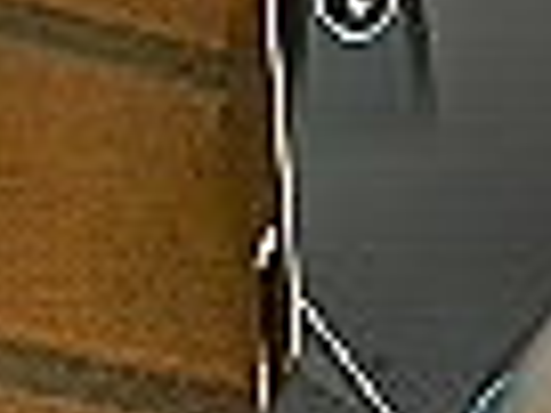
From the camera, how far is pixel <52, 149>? ~72.0 centimeters
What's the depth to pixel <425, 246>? ~44.3 centimeters
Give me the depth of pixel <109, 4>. ~74.8 centimeters
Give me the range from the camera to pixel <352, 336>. ~41.7 centimeters
